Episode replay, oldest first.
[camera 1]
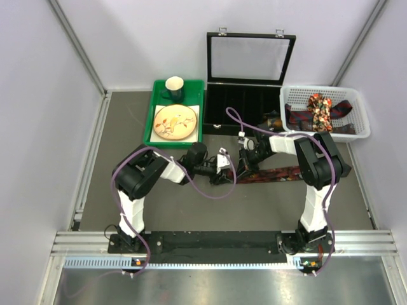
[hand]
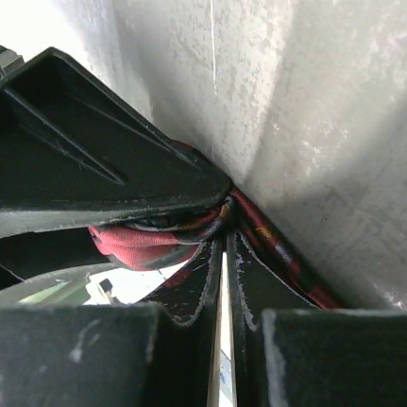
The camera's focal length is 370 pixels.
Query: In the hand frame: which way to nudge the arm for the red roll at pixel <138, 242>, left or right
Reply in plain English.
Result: Should be left.
